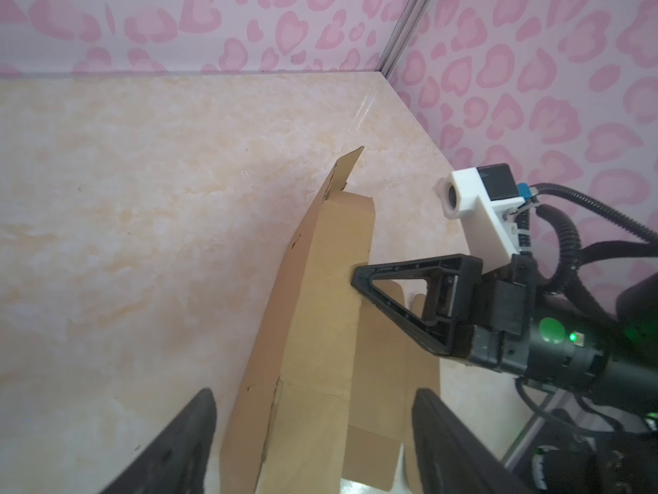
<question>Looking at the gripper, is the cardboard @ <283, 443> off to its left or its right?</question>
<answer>Left</answer>
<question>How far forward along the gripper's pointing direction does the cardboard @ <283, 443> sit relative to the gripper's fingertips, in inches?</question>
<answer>About 1.5in</answer>
